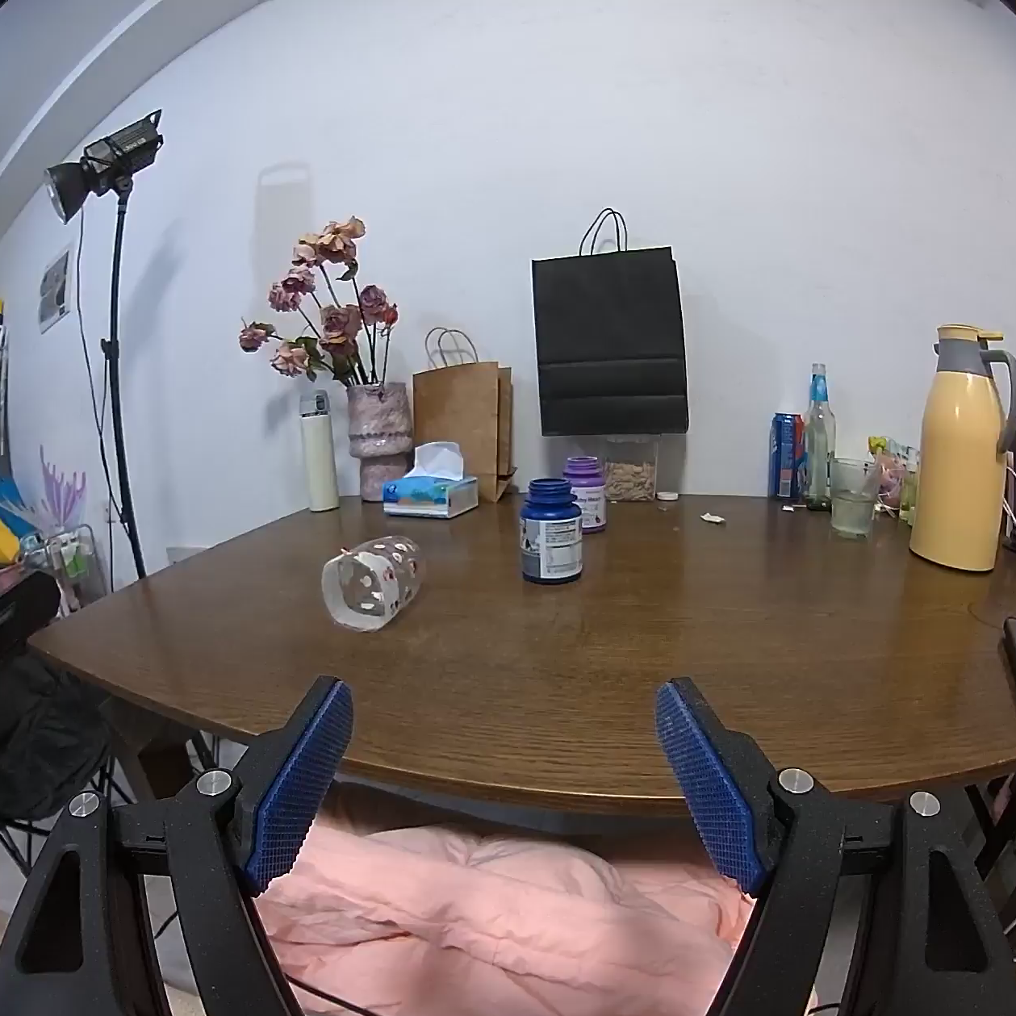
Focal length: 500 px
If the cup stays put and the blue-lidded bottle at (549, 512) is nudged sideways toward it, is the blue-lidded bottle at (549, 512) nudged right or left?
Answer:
Right.
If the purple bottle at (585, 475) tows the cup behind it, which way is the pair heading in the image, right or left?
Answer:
Left.
